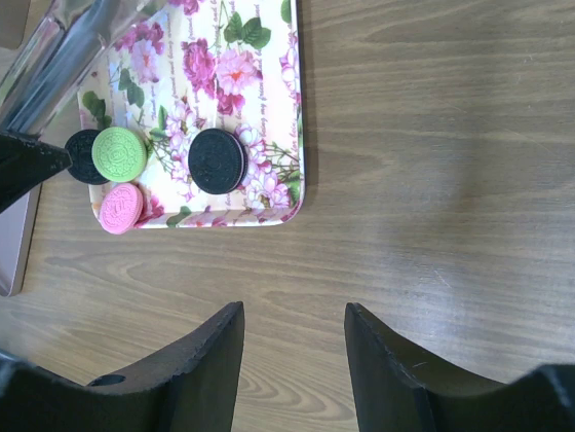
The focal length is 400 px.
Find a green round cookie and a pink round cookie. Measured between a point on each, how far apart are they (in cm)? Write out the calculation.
Green round cookie: at (118, 149), depth ≈ 32.4 cm
Pink round cookie: at (122, 205), depth ≈ 33.4 cm
Difference across the image ≈ 4.4 cm
Depth difference = 33.4 − 32.4 = 1.0 cm
Total distance = √(difference across the image² + depth difference²) = √(4.4² + 1.0²) = 4.5 cm
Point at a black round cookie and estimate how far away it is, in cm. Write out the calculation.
Position in the image: (216, 154)
Opposite edges: (217, 129), (217, 193)
Span in the image = 193 − 129 = 64 px
Physical span ≈ 4.5 cm
Distance from the camera = focal length × physical span / span in the image = 400 × 4.5 / 64 = 28.1 cm
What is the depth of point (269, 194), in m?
0.28
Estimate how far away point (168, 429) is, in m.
0.07
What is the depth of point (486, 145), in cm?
21.4
